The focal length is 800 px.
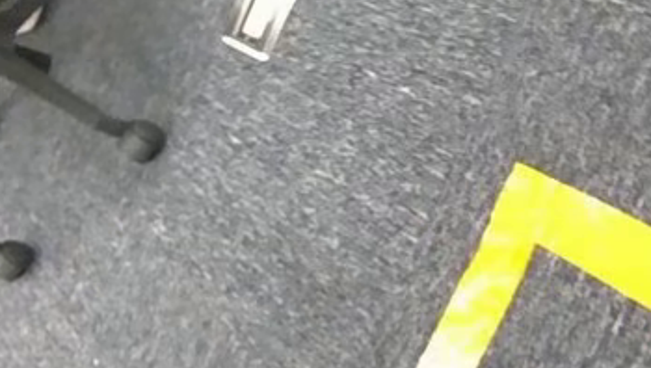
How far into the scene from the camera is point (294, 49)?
1081 millimetres

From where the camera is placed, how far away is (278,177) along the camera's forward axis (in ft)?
3.452

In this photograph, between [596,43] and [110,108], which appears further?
[110,108]

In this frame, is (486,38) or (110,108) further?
(110,108)

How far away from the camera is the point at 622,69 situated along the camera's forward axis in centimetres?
69.7

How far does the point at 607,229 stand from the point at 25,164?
4.038 feet

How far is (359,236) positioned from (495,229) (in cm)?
19.1

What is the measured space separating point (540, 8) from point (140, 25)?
813mm

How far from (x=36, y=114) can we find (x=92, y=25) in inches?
8.48

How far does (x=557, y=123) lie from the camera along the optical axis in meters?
0.741

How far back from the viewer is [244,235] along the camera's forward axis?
108.1 cm

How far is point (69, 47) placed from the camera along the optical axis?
1576mm

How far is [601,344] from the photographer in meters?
0.659

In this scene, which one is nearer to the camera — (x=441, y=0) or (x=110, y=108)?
(x=441, y=0)

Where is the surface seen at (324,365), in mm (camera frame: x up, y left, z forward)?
(-201, -4, 919)

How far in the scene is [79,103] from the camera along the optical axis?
1.291 m

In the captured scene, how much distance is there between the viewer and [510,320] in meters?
0.736

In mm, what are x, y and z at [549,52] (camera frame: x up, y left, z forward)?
(130, -222, 765)

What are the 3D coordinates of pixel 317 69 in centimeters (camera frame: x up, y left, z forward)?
(14.6, 0.7, 103.7)

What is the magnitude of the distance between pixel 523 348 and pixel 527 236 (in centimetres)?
10.3

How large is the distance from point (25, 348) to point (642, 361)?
113.1cm
